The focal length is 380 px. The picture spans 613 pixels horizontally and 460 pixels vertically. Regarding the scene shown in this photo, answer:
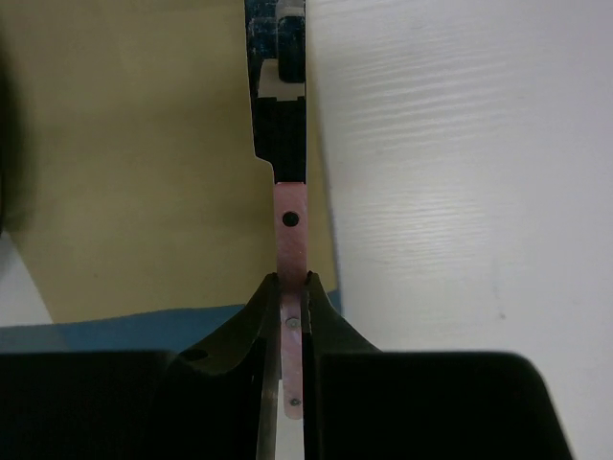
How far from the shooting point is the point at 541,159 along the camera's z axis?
0.531 feet

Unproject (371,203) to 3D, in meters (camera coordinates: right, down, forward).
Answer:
(0.028, -0.013, 0.171)

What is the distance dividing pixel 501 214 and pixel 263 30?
5.22 inches

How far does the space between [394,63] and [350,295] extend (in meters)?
0.11

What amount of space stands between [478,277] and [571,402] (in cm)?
12.1

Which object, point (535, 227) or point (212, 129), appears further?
point (535, 227)

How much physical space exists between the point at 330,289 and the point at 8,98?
6.23 inches

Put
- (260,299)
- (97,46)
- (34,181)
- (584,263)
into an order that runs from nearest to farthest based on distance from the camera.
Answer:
(260,299) → (97,46) → (34,181) → (584,263)

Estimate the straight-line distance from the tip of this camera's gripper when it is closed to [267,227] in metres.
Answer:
0.03

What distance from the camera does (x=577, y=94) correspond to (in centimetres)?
14.9

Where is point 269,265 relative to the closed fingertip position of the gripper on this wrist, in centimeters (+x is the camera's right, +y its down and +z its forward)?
(-1.3, -0.3, 3.2)

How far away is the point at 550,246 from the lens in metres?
0.18

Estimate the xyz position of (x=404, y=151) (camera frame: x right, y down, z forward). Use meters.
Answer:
(0.041, -0.034, 0.160)

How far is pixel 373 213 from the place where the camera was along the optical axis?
173 millimetres

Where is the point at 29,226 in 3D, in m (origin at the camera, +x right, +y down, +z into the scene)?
(-0.128, -0.003, 0.172)

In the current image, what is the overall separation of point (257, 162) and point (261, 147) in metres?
0.04

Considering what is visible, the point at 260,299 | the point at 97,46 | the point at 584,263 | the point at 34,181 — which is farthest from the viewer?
the point at 584,263

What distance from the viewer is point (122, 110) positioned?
14.9cm

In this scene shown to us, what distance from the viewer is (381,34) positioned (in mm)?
139

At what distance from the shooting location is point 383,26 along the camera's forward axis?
0.14 m

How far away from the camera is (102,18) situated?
13.5cm

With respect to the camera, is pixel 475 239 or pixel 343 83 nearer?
pixel 343 83

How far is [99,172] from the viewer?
0.16 meters

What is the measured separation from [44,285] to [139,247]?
2.21 inches

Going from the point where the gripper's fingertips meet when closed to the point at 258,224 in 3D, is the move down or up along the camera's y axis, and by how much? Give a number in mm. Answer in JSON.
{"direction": "up", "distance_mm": 23}

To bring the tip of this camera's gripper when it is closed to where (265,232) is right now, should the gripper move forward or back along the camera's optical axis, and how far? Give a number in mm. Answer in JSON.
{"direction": "forward", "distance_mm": 24}

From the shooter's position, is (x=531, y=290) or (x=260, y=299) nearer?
(x=260, y=299)
